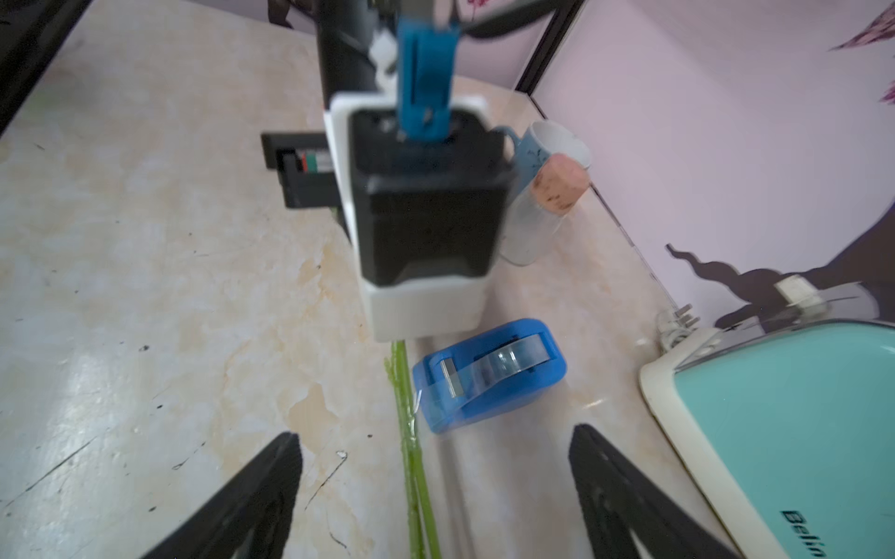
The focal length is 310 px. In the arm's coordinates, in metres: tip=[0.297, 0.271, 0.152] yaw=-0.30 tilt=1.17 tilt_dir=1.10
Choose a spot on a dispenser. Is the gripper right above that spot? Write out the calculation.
Dispenser: at (484, 406)
Spot straight below the gripper: (355, 495)
Offset right in the picture ≈ 0.082 m
Offset up in the picture ≈ 0.053 m
Picture right, in the arm's axes = (cos(yaw), sin(yaw)) = (cos(-0.30), sin(-0.30)) = (0.955, -0.296)
Picture up, in the arm's axes = (-sin(yaw), cos(yaw)) = (0.296, 0.955)
Move = offset right × picture right + offset up × picture up = 0.082 × (0.955, -0.296) + 0.053 × (0.296, 0.955) = (0.094, 0.026) m
Goal = tip + move = (0.297, 0.271) + (0.094, 0.026) = (0.391, 0.297) m
Distance to move = √(0.094² + 0.026²) = 0.098 m
Lined up (within 0.02 m)? 0.098 ≥ 0.02, so no
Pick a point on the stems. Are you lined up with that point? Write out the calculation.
Stems: at (409, 435)
Spot straight below the gripper: (355, 495)
Offset right in the picture ≈ 0.034 m
Offset up in the picture ≈ 0.037 m
Picture right, in the arm's axes = (cos(yaw), sin(yaw)) = (cos(-0.30), sin(-0.30)) = (0.955, -0.296)
Picture up, in the arm's axes = (-sin(yaw), cos(yaw)) = (0.296, 0.955)
Move = offset right × picture right + offset up × picture up = 0.034 × (0.955, -0.296) + 0.037 × (0.296, 0.955) = (0.043, 0.025) m
Goal = tip + move = (0.297, 0.271) + (0.043, 0.025) = (0.340, 0.296) m
Distance to move = √(0.043² + 0.025²) = 0.050 m
Lined up (within 0.02 m)? 0.050 ≥ 0.02, so no
